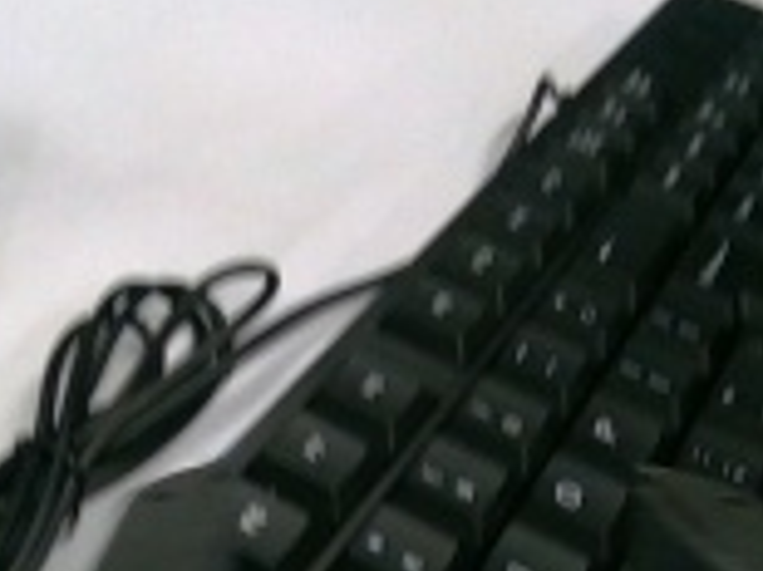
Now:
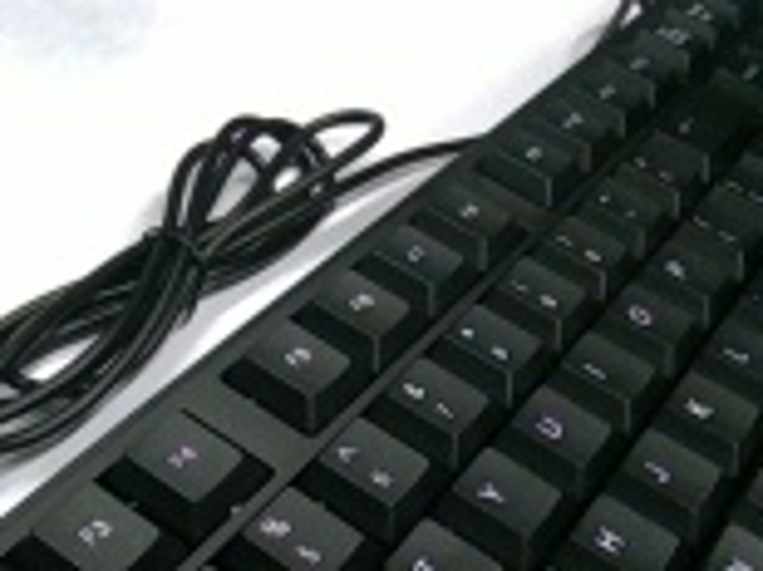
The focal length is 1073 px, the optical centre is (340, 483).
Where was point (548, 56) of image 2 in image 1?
[459, 161]
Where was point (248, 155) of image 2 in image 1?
[134, 323]
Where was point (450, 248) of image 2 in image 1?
[352, 435]
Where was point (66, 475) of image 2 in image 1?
out of view
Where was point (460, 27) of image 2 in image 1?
[363, 140]
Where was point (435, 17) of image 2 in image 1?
[336, 131]
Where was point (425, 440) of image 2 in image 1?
out of view
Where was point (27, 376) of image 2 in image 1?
out of view
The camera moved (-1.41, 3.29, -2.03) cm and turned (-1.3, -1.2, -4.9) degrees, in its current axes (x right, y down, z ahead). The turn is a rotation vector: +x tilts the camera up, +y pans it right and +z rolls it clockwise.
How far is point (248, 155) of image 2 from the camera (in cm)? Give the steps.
In image 1: (134, 323)
Lens distortion: small
Corrected for the turn = (134, 323) rotated by (1.3, 1.2, 4.9) degrees = (172, 283)
Disparity in y = 283 - 155 = 128 px
Pixels from centre = 283 - 483 = -200 px
Depth = (focal length * move down - pixels from centre * move ahead) / disparity = (1073 * 3.29 - (-200) * (-2.03)) / 128 = (3530.17 - 406) / 128 = 3124.17 / 128 = 24.4 cm
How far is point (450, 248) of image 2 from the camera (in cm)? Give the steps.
In image 1: (352, 435)
Lens distortion: small
Corrected for the turn = (352, 435) rotated by (1.3, 1.2, 4.9) degrees = (380, 413)
Disparity in y = 413 - 248 = 165 px
Pixels from centre = 413 - 483 = -70 px
Depth = (focal length * move down - pixels from centre * move ahead) / disparity = (1073 * 3.29 - (-70) * (-2.03)) / 165 = (3530.17 - 142.1) / 165 = 3388.07 / 165 = 20.5 cm
